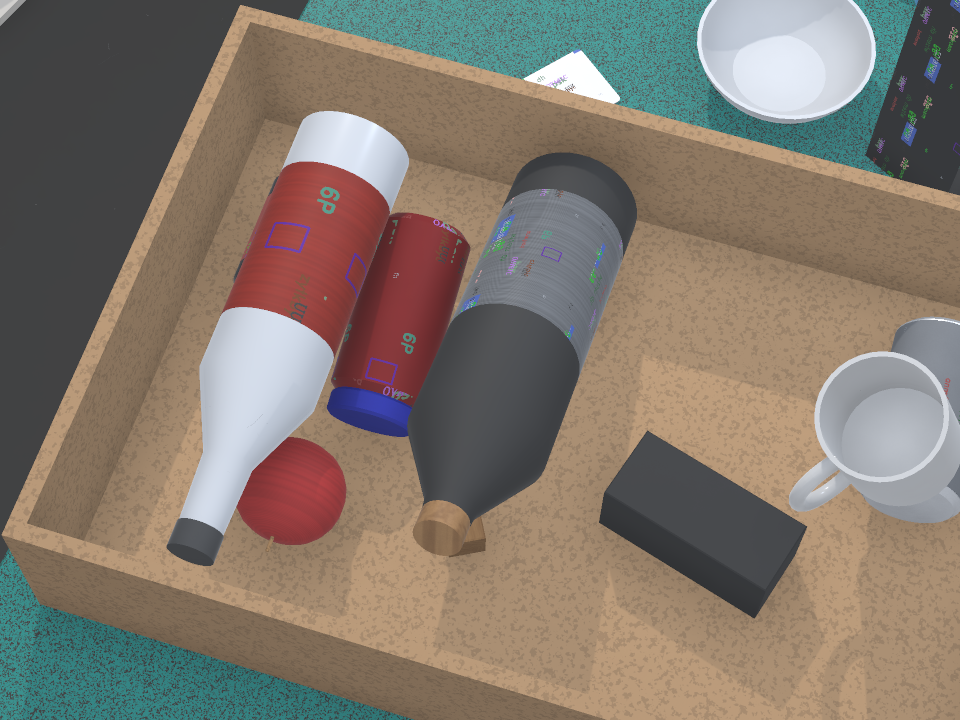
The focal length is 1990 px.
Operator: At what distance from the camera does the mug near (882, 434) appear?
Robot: 1.25 m
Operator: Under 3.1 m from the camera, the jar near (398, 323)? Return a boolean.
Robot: true
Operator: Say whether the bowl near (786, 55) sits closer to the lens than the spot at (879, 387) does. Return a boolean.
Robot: false
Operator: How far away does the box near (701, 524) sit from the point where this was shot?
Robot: 1.24 m
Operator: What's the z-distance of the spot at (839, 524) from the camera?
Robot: 1.30 m
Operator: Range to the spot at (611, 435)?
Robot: 1.33 m
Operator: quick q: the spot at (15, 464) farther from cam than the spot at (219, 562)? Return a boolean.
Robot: true
